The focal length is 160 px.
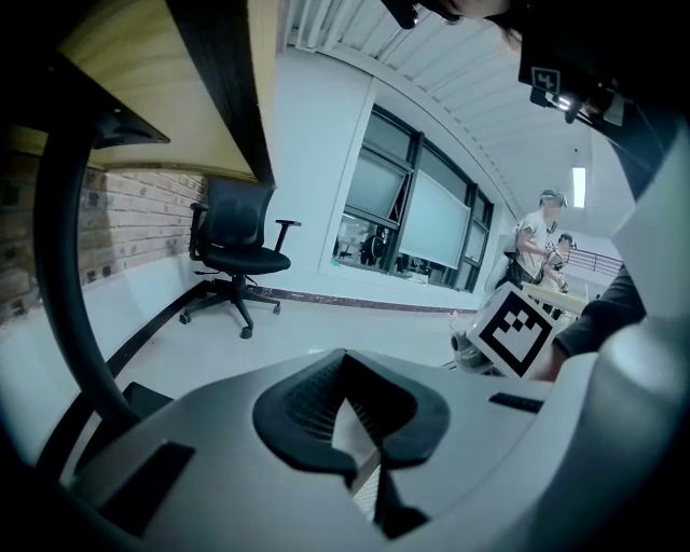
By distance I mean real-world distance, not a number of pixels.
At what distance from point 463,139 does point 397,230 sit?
1.932 meters

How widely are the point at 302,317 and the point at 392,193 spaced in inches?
77.43

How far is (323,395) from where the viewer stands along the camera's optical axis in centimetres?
7.6

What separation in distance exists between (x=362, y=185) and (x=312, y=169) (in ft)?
2.688

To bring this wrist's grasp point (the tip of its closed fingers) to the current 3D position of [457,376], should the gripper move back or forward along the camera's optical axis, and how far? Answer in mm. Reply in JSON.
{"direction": "back", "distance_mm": 50}

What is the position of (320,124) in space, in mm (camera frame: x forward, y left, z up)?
(1208, 210, 1398)

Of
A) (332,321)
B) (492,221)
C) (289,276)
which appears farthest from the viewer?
(492,221)

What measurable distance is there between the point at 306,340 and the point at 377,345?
1.750 ft

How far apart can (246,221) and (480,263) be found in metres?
4.408

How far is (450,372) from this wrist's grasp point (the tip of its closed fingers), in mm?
64

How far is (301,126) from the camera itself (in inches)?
45.61

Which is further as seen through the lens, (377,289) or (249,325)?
(377,289)

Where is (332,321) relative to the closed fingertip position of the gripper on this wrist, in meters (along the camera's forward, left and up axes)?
(1.221, 0.097, -0.360)

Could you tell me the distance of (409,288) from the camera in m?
2.081

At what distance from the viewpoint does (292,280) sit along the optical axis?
1.476 meters

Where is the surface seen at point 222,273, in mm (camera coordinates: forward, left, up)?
(1226, 1046, -5)

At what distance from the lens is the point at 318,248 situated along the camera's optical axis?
149.8 centimetres

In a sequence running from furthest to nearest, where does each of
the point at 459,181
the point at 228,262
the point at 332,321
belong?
the point at 459,181 → the point at 332,321 → the point at 228,262

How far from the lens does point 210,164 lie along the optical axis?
0.822 feet

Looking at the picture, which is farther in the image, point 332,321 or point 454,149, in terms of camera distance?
point 454,149

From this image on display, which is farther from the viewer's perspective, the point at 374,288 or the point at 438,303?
the point at 438,303

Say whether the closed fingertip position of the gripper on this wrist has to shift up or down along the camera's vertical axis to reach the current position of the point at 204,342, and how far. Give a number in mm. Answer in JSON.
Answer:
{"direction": "down", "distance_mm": 301}

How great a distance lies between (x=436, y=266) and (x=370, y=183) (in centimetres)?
188.0

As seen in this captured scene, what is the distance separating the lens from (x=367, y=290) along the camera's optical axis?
71.10 inches

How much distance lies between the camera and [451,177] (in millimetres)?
2400

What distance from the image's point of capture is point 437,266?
2744 mm

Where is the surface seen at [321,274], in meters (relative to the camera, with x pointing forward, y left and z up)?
(1.566, 0.207, -0.015)
